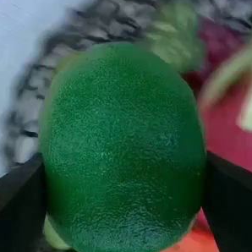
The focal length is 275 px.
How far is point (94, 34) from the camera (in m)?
0.279
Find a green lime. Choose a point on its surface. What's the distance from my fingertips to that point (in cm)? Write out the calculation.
Where the fingertips would meet: pixel (120, 165), depth ≈ 11.0 cm
Green lime: pixel (119, 144), depth ≈ 8.5 cm
Forward = object depth − fingertip depth = 8.5 − 11.0 = -2.5 cm
Right of the fingertips ≈ -0.2 cm
Down from the fingertips ≈ -1.1 cm
Total distance = √(forward² + right² + down²) = √((-2.5)² + (-0.2)² + (-1.1)²) = 2.7 cm
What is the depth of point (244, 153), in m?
0.166
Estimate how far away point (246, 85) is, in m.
0.168
